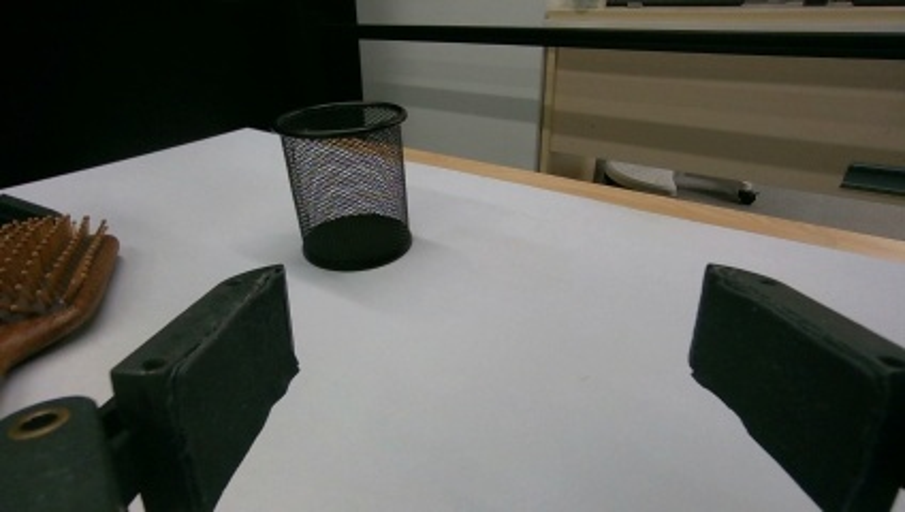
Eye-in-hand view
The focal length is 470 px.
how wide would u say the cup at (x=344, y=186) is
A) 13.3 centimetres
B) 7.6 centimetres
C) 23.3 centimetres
B) 7.6 centimetres
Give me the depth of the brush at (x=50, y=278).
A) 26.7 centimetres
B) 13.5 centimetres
A) 26.7 centimetres
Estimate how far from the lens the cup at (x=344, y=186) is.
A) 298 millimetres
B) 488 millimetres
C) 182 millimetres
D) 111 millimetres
A) 298 millimetres
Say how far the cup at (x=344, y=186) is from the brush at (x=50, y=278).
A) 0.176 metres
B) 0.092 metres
A) 0.176 metres
